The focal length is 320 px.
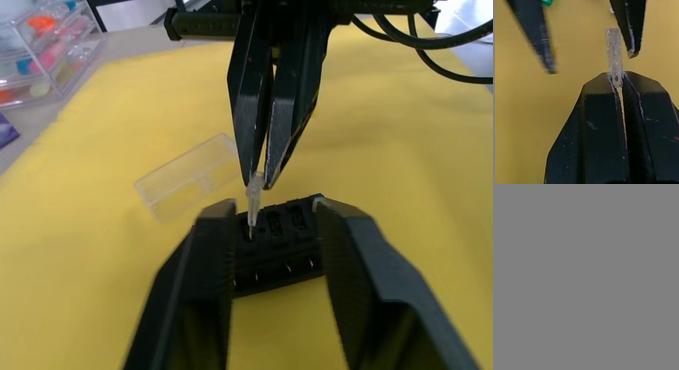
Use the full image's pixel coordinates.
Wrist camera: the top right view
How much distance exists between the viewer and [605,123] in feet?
0.232

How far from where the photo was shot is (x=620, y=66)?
10.2 centimetres

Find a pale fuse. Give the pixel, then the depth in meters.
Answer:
(613, 53), 0.107 meters

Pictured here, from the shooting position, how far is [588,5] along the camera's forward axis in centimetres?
25.1

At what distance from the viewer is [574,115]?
3.04 inches

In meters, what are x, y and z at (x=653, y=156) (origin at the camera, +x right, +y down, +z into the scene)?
(0.013, 0.012, 0.065)

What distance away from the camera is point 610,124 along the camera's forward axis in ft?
0.232

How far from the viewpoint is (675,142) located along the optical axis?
0.068 meters

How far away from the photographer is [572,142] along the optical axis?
0.233 feet

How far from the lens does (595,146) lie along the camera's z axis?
0.218 ft
